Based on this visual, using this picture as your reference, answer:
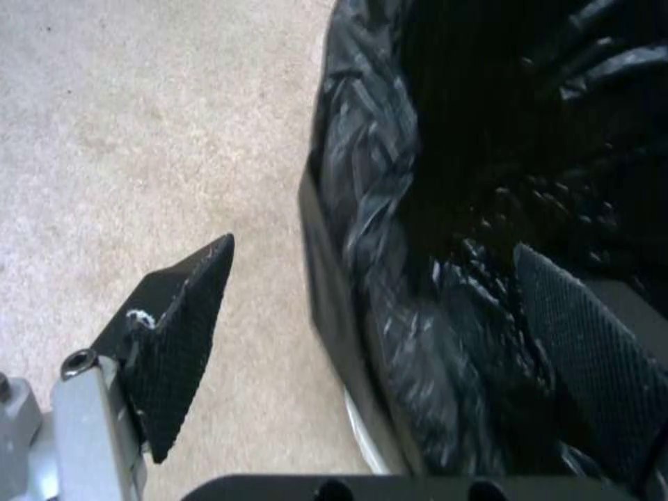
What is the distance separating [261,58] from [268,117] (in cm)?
6.9

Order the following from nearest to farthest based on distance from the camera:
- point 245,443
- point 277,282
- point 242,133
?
point 245,443
point 277,282
point 242,133

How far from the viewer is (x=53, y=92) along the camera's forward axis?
360 millimetres

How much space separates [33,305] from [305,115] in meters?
0.285

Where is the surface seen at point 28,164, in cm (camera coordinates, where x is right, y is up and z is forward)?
(-29.6, 6.6, 32.8)

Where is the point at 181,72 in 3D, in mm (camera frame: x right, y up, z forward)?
(-174, 156, 387)

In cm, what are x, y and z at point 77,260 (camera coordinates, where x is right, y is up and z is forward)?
(-22.8, -0.4, 30.2)

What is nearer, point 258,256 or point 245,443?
point 245,443

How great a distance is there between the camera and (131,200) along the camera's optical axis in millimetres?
328

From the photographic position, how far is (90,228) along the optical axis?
313mm

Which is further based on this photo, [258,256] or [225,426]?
[258,256]

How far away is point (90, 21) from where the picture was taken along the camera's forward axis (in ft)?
1.308

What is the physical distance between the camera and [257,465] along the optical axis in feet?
0.862

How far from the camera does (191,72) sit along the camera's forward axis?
0.389 metres

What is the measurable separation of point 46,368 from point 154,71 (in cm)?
25.2

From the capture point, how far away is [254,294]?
0.309 meters

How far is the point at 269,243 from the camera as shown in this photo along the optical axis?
0.328 meters

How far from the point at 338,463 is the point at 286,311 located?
4.10 inches

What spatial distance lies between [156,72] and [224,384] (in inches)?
11.01

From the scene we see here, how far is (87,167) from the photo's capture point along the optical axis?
334mm

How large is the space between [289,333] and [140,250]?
0.492ft

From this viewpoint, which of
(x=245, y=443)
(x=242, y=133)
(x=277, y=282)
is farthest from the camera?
(x=242, y=133)

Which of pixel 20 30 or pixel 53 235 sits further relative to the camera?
pixel 20 30
